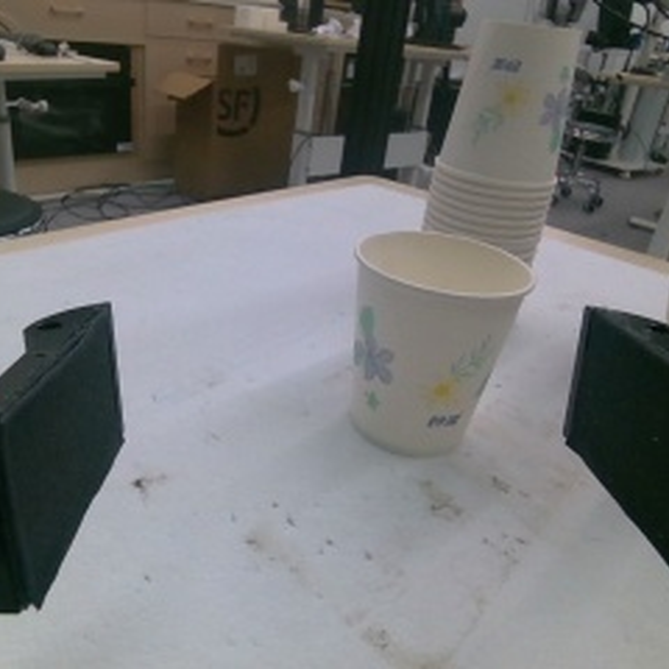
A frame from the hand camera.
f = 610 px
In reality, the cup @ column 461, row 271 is 57 millimeters wide.
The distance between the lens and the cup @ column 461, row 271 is 278 millimeters.
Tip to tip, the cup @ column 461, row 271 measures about 100 millimeters.
